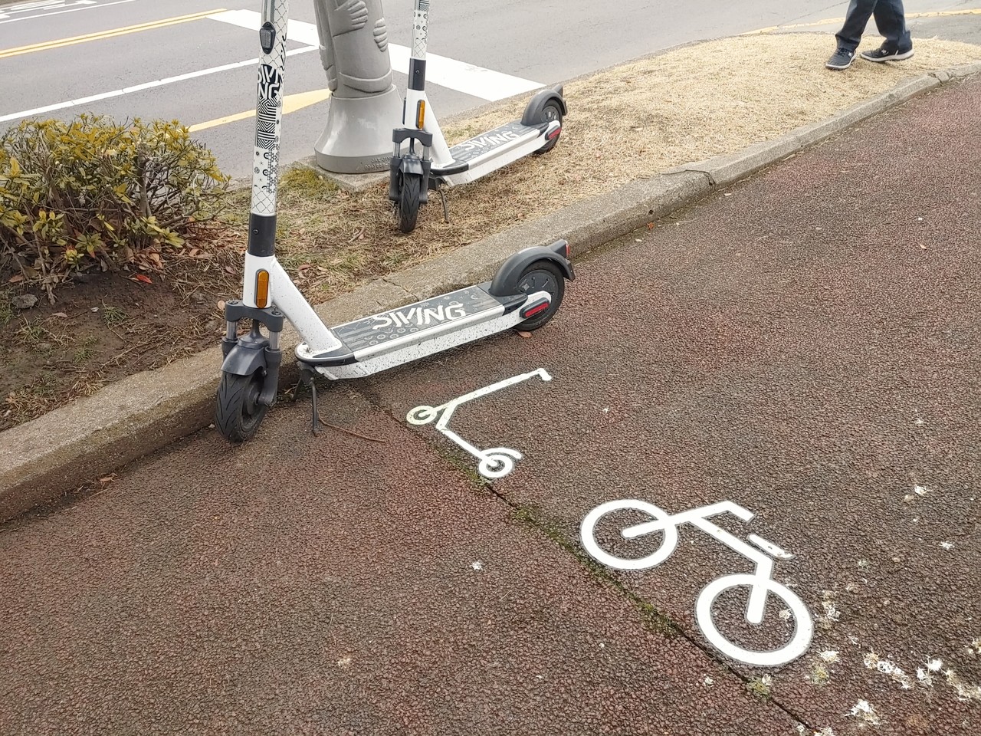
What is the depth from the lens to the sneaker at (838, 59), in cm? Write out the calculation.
Edges: (828, 60), (854, 59)
Physical size across the line of sight ≈ 15.3 cm
Apparent size = sqrt((854 - 828)^2 + (60 - 59)^2) = 26 px
Focal length ≈ 740 px
Distance = focal length * physical size / apparent size = 740 * 15.3 / 26 = 435.5 cm
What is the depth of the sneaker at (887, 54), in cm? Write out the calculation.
Edges: (860, 56), (913, 51)
Physical size across the line of sight ≈ 31.2 cm
Apparent size = sqrt((913 - 860)^2 + (56 - 51)^2) = 53 px
Distance = focal length * physical size / apparent size = 740 * 31.2 / 53 = 435.6 cm
